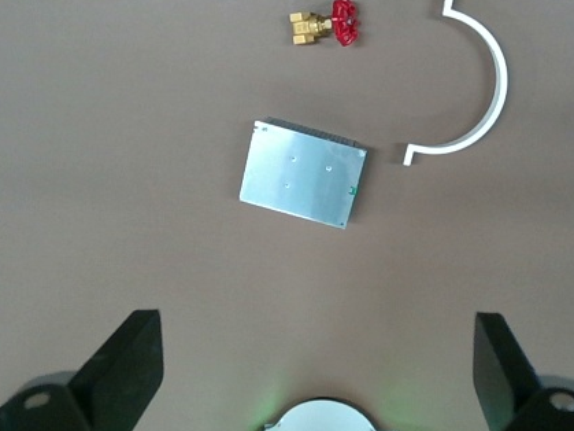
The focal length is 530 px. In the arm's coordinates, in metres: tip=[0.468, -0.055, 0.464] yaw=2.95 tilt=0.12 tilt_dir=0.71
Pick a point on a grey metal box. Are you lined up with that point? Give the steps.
Grey metal box: pixel (302, 172)
Where the gripper would land: (372, 119)
Gap right in the image ≈ -0.080 m
Gap up in the image ≈ -0.054 m
Image right, in the arm's axes = (cos(yaw), sin(yaw)) = (cos(2.95), sin(2.95)) = (-0.982, 0.190)
Image up, in the arm's axes = (-sin(yaw), cos(yaw)) = (-0.190, -0.982)
Move = gap right × image right + gap up × image up = -0.080 × (-0.982, 0.190) + (-0.054) × (-0.190, -0.982) = (0.089, 0.038) m
New position = tip + move = (0.468, -0.055) + (0.089, 0.038) = (0.557, -0.017) m
Distance to move = √(0.089² + 0.038²) = 0.097 m
Lined up (within 0.02 m)? 0.097 ≥ 0.02, so no
